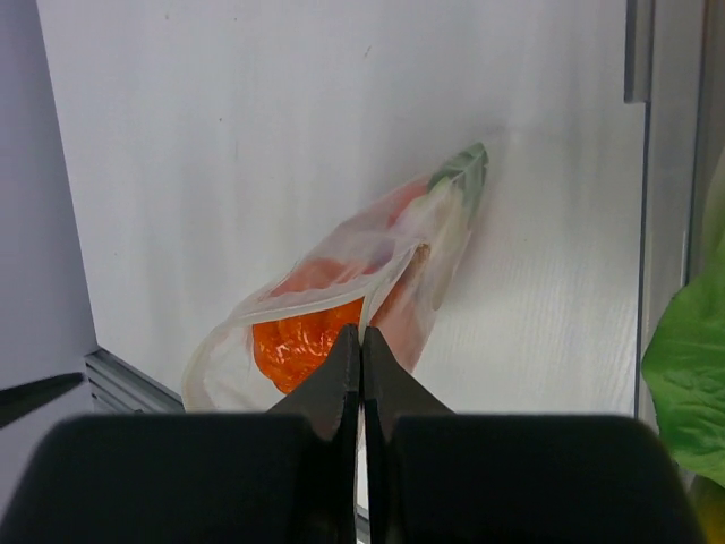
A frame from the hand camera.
Query: Order the point at (255, 115) and the point at (433, 156) by distance to the camera: which is closest? Reply in plain English.
Result: Pretty sure it's the point at (433, 156).
Query: Is the distance from the camera to the point at (580, 305) smaller than the distance from the camera to the point at (47, 193)? Yes or no?
Result: yes
Query: distance camera the point at (657, 156)
Reply in plain English.
Result: Roughly 14.9 cm from the viewpoint.
Query: Could you estimate how far the point at (588, 128) is from the camera? Reply in plain English.
Result: Roughly 23.5 cm.
Query: need distance the point at (47, 193) to the point at (433, 156)
Reply in plain English.
Result: It comes to 58.0 cm.
